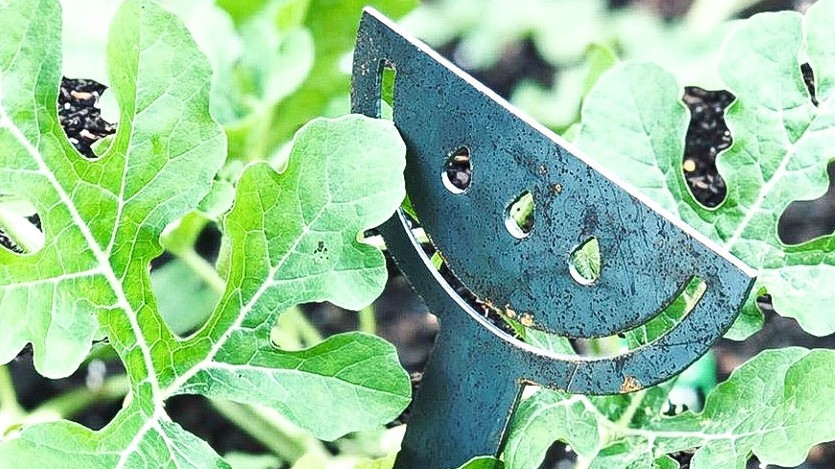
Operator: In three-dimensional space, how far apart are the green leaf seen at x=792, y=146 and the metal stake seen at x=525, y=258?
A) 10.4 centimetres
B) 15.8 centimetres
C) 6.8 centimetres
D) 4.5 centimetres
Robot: C
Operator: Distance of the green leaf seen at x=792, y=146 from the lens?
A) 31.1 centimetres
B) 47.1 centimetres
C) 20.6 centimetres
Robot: B
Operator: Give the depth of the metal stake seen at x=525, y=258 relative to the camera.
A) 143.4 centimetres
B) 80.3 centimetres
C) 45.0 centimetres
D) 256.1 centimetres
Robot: C
